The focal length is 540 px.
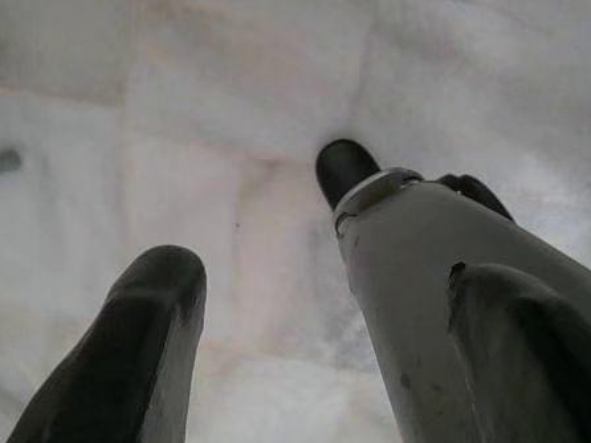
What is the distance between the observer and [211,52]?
61.4 centimetres

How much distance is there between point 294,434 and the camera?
2.359 feet

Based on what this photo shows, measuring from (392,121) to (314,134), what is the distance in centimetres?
9.1

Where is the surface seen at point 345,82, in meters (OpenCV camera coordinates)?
(0.057, -0.157, 0.611)

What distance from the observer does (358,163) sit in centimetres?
59.1

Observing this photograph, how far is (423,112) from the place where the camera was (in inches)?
24.13

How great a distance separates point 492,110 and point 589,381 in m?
0.591

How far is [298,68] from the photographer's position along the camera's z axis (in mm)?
611

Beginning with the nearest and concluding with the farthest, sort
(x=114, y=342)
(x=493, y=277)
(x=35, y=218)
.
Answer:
1. (x=114, y=342)
2. (x=493, y=277)
3. (x=35, y=218)

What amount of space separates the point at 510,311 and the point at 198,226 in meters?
0.599

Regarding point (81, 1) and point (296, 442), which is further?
point (296, 442)

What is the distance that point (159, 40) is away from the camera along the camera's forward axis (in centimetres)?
61.6

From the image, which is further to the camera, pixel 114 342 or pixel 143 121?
pixel 143 121

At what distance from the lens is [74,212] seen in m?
0.670

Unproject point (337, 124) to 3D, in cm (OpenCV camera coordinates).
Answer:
(4.9, -11.2, 62.2)

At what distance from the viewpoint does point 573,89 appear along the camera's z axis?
598mm

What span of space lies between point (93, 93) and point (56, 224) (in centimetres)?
17.5

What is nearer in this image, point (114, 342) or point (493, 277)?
point (114, 342)

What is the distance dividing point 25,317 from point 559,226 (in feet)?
2.277

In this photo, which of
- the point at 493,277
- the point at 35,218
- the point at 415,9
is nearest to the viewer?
the point at 493,277

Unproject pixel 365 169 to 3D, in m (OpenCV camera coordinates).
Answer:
(0.076, -0.056, 0.586)

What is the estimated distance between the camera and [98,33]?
2.036ft

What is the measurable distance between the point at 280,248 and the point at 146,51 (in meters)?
0.283
